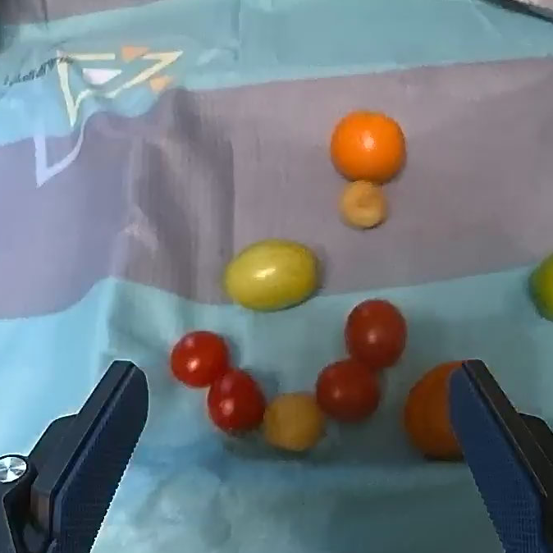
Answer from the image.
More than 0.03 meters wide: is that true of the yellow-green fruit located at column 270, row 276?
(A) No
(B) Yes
B
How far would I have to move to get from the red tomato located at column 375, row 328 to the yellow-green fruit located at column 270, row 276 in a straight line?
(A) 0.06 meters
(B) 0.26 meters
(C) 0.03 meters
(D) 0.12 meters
A
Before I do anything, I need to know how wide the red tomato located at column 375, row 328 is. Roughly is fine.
0.03 meters.
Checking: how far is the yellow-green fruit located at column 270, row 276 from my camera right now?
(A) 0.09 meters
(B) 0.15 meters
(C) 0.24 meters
C
